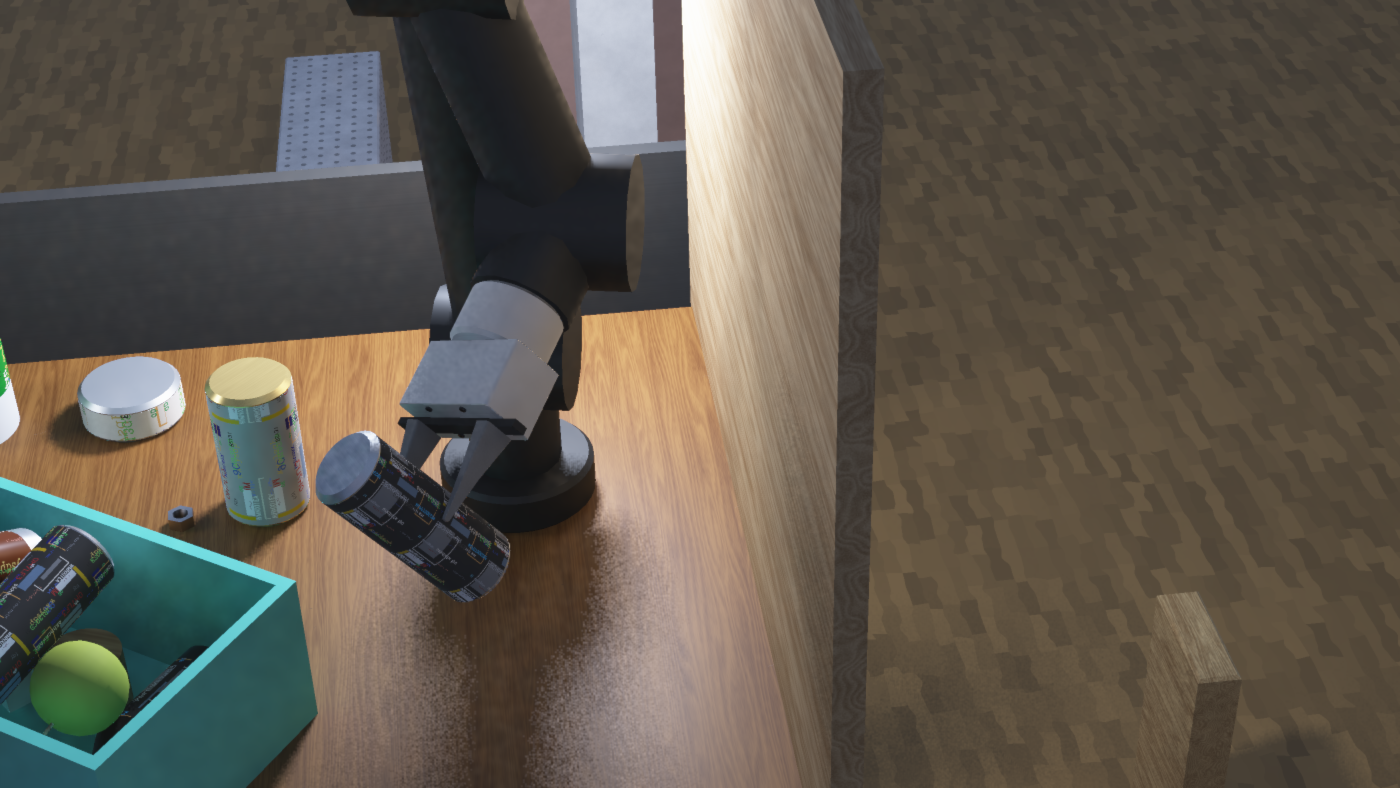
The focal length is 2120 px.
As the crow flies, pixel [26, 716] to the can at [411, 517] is 0.4 m.
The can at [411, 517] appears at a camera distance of 1.3 m.
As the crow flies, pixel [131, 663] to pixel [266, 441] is 0.2 m.
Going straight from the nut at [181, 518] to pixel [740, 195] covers 0.5 m.
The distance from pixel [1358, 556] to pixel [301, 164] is 1.8 m.
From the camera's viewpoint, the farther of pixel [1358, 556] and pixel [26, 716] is pixel [1358, 556].
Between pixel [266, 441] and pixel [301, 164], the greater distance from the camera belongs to pixel [301, 164].
